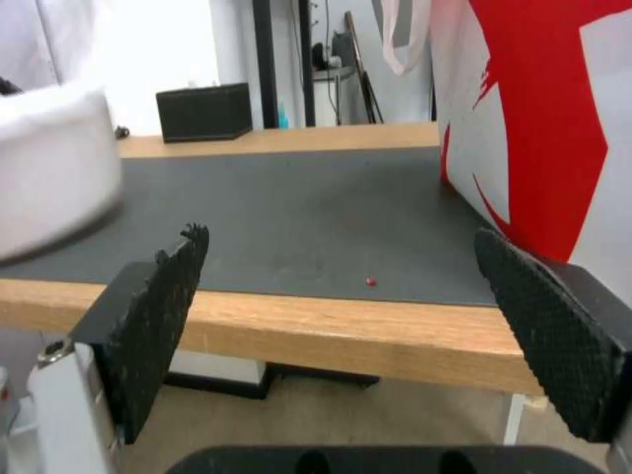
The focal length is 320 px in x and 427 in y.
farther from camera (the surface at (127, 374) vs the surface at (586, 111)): The surface at (586, 111).
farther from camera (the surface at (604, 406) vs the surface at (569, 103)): The surface at (569, 103).
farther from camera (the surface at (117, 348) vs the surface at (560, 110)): The surface at (560, 110).
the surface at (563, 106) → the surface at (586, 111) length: 0.4 inches.
